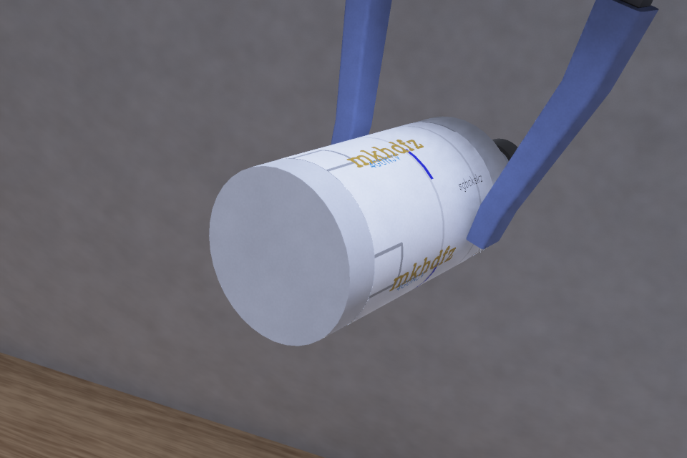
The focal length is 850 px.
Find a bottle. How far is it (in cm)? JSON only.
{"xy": [350, 225], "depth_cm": 29.7}
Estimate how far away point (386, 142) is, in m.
0.348
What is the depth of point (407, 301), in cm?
89.5
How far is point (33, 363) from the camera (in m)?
1.548
